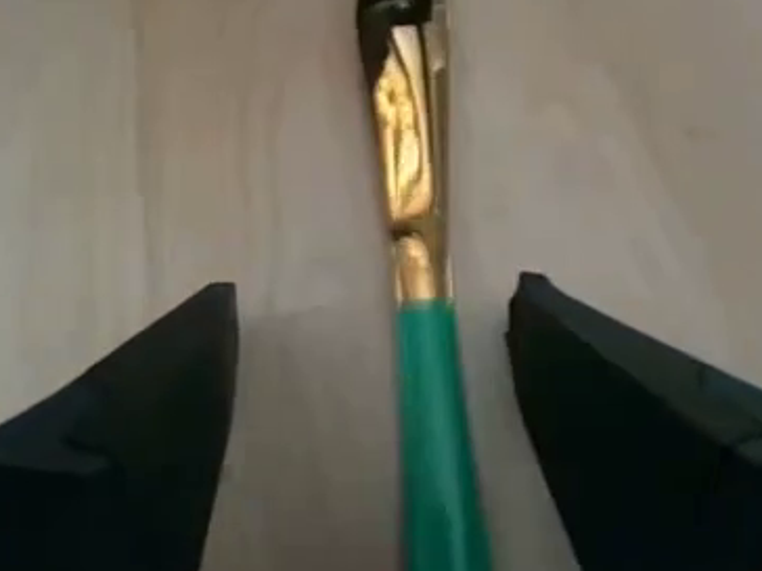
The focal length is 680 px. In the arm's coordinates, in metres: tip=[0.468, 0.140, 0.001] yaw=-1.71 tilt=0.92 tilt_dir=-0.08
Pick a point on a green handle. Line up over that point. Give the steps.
Green handle: pixel (432, 436)
Where the gripper would land: (377, 323)
Gap right in the image ≈ 0.007 m
Gap up in the image ≈ -0.019 m
Image right, in the arm's axes = (cos(yaw), sin(yaw)) = (cos(-1.71), sin(-1.71)) = (-0.139, -0.990)
Image up, in the arm's axes = (-sin(yaw), cos(yaw)) = (0.990, -0.139)
Move = gap right * image right + gap up * image up = 0.007 * (-0.139, -0.990) + (-0.019) * (0.990, -0.139) = (-0.020, -0.004) m
Goal = tip + move = (0.468, 0.140) + (-0.020, -0.004) = (0.448, 0.136) m
Distance to move = sqrt((-0.020)^2 + (-0.004)^2) = 0.02040 m
Lined up already (within 0.02 m)? 0.02040 >= 0.02, so no
